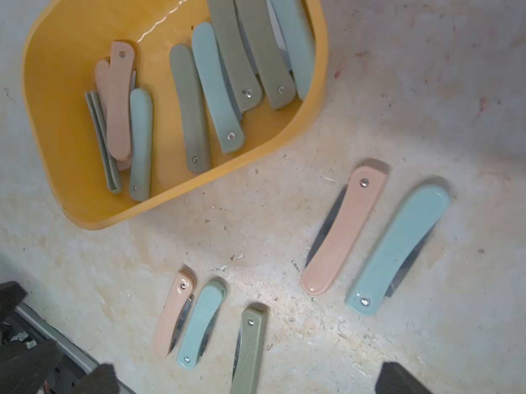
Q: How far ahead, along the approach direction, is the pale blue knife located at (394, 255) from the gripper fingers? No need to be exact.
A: 10 cm
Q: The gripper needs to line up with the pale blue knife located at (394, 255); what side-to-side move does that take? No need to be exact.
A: right by 10 cm
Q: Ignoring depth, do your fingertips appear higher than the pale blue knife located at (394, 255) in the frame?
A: no
